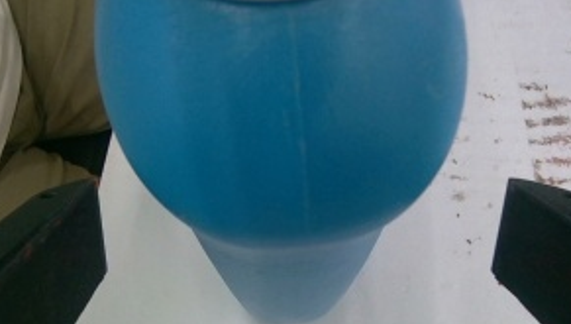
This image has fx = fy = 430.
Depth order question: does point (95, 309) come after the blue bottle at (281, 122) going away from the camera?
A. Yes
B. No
A

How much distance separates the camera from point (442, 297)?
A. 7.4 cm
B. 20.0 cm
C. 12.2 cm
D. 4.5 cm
B

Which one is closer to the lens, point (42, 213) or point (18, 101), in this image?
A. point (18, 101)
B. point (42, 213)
B

